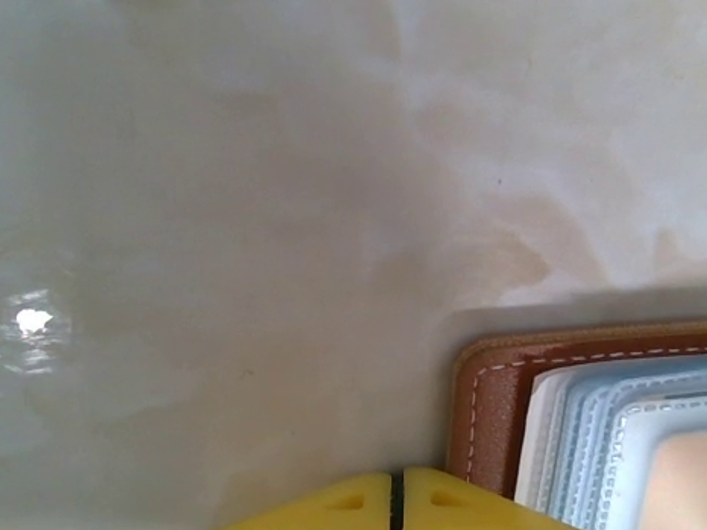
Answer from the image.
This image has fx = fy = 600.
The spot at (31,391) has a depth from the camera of 7.4 centimeters.
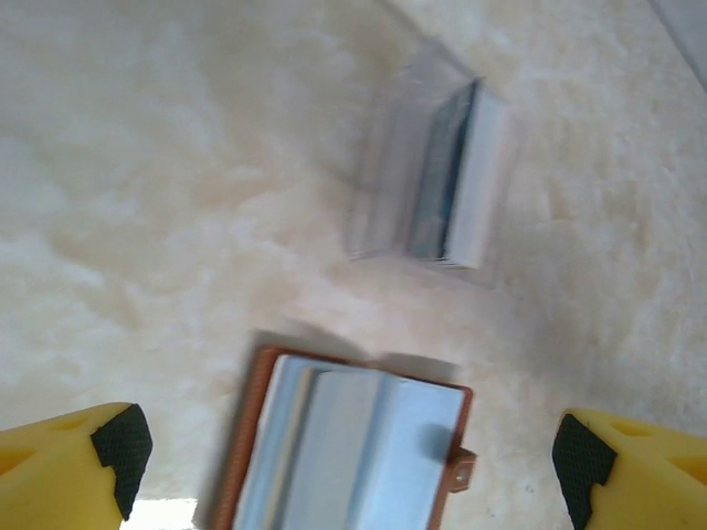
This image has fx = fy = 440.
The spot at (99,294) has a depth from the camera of 18.4 centimeters.
